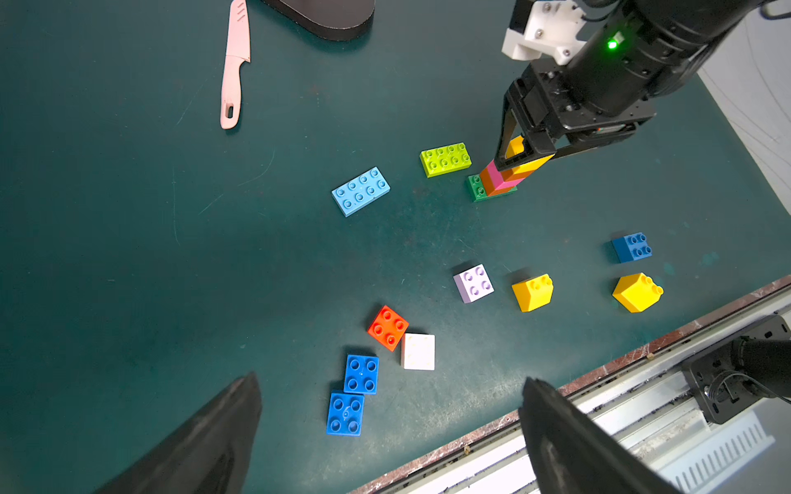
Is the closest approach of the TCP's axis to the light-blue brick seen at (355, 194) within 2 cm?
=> no
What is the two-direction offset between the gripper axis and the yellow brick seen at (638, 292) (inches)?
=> 11.7 in to the right, then 4.5 in down
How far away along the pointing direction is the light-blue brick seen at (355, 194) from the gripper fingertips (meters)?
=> 0.246 m
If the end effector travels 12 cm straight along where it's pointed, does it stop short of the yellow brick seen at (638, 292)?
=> yes
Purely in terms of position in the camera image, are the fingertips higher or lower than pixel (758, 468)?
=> higher
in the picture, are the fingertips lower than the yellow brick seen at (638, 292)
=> yes
